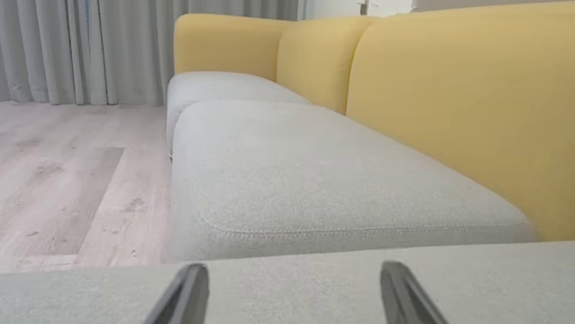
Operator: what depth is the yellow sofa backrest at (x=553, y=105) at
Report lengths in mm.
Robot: 733
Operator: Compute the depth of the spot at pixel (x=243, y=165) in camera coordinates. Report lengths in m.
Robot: 0.756
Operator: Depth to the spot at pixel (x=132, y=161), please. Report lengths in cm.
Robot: 202.7
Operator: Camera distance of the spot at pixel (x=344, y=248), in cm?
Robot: 57.9
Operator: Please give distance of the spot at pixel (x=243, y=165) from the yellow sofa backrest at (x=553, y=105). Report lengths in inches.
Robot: 20.4
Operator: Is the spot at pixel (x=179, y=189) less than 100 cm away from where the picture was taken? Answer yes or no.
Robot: Yes
